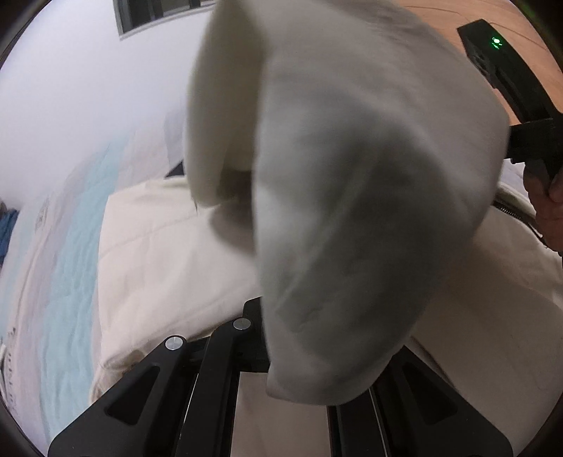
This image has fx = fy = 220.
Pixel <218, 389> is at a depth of 0.041 m.
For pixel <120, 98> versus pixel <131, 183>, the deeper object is pixel <120, 98>.
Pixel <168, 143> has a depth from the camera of 0.446 m.
